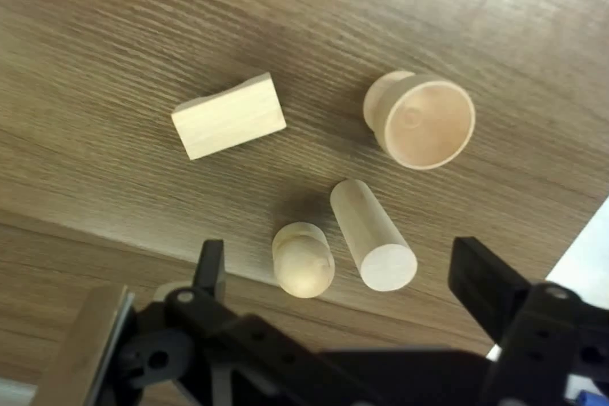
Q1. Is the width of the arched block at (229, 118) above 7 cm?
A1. no

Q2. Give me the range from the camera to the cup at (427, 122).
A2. 23.9 cm

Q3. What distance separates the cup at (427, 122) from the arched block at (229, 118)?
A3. 11.3 cm

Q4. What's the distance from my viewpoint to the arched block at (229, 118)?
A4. 24.8 cm

